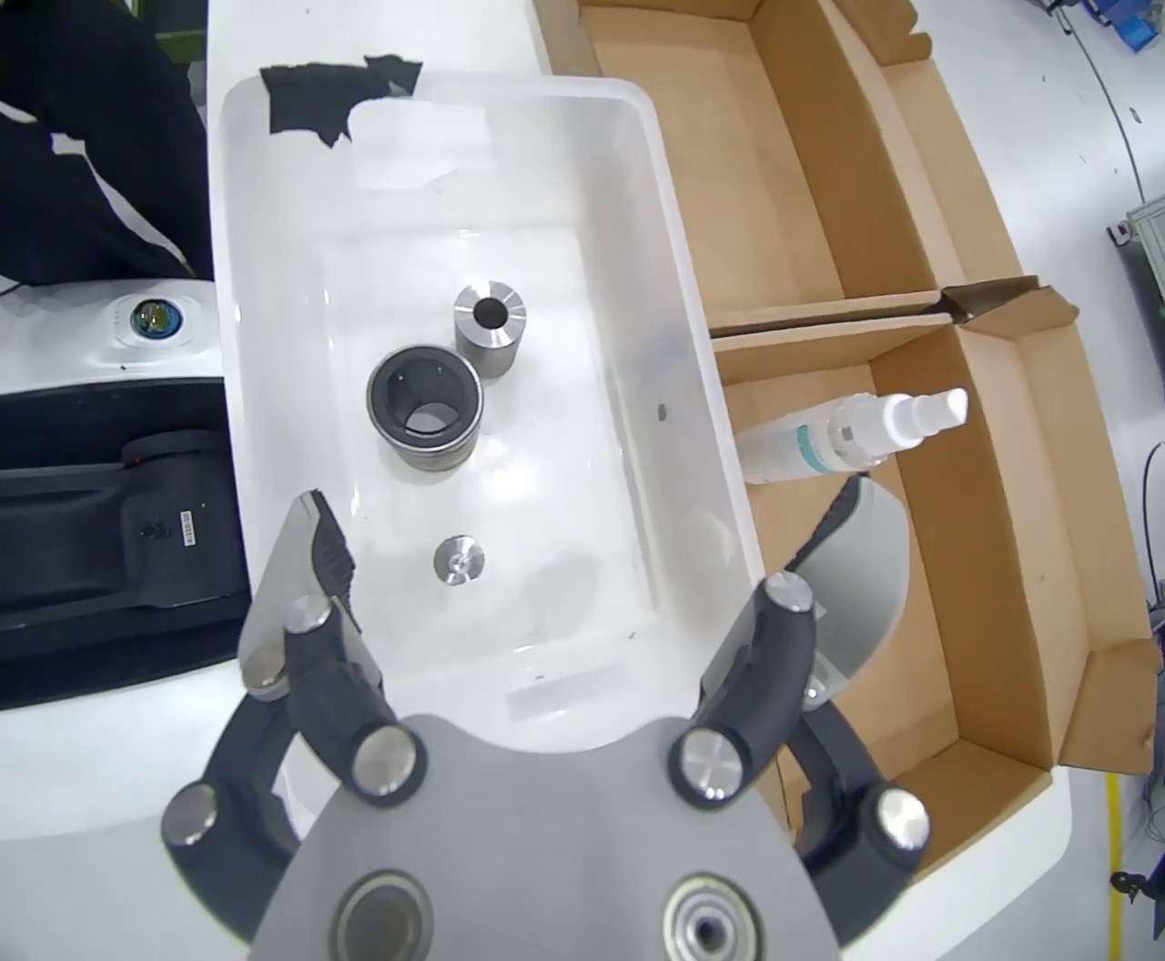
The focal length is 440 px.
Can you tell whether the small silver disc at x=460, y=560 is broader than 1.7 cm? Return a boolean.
true
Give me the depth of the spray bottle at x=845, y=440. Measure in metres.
0.208 m
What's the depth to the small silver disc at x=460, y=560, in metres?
0.257 m
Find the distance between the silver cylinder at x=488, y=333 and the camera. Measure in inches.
8.9 in
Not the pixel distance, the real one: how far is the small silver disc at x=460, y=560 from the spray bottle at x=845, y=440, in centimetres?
21.7 cm
